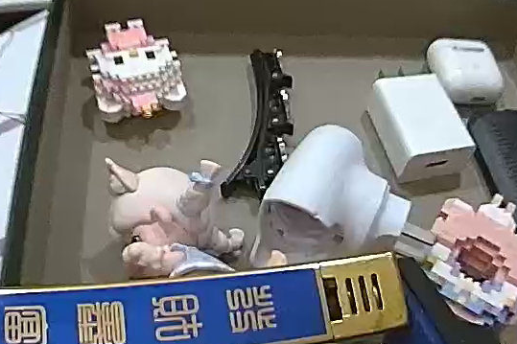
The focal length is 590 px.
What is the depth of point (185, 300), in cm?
9.4
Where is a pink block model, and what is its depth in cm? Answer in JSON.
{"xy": [138, 76], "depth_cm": 28.0}
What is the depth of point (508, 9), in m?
0.319
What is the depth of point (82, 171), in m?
0.275
